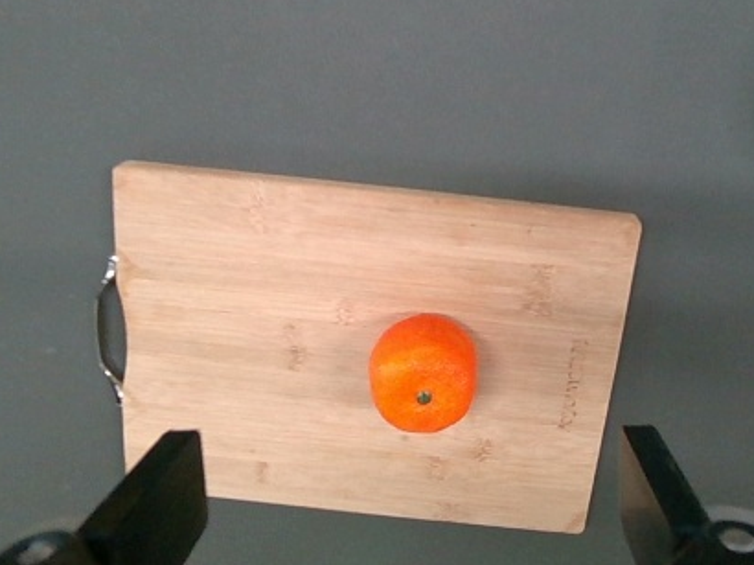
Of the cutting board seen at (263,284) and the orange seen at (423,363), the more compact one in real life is the orange.
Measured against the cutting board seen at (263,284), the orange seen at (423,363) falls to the right in the image.
